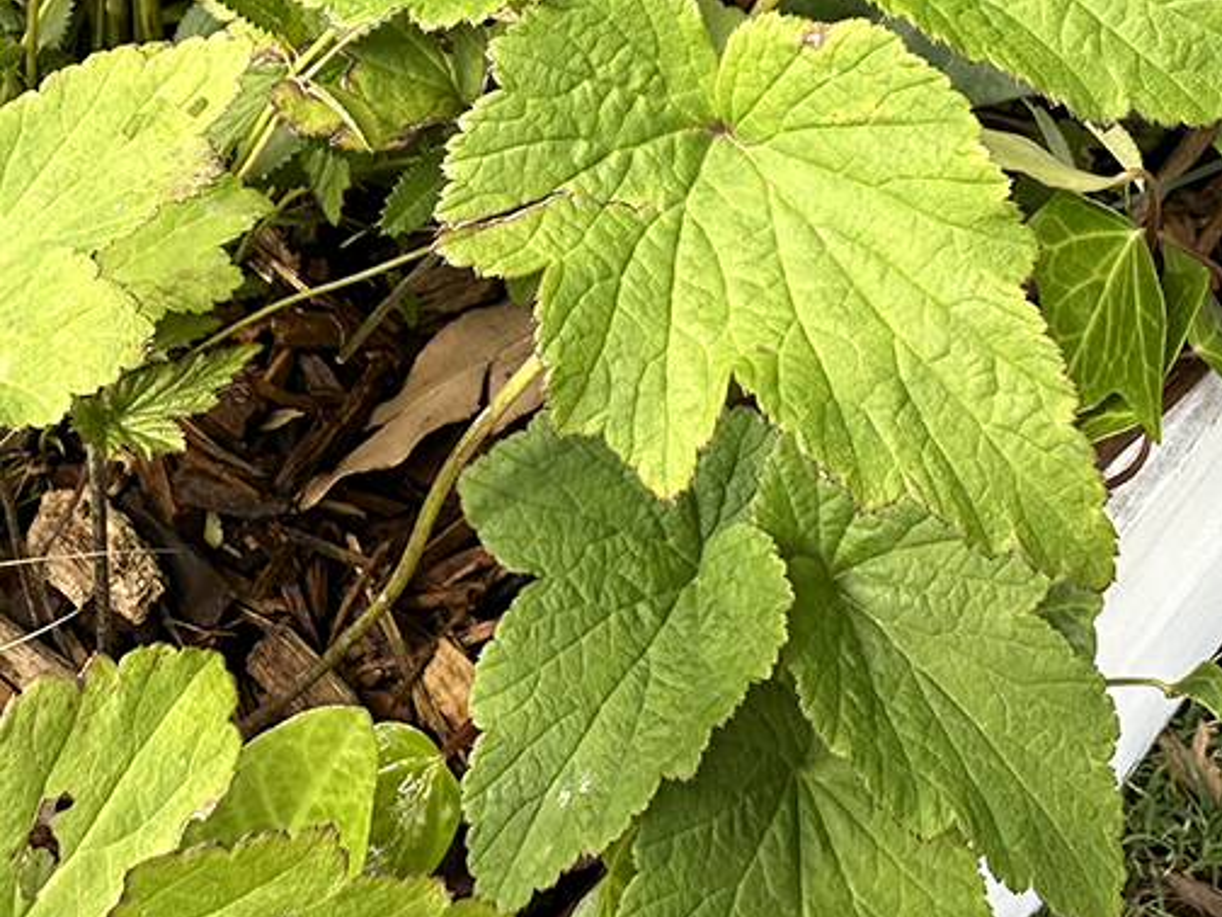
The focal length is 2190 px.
Camera-to-dried brown leaf near (x=442, y=389) range?
Options: 20.5 in | 35.2 in
20.5 in
Which is larger when measured along its greatest length, the green leaf near (x=774, y=255) or the wood chip near (x=78, y=556)?
Options: the green leaf | the wood chip
the green leaf
Can I get the width of the wood chip near (x=78, y=556)?
Options: 0.4 in | 0.9 in
0.9 in
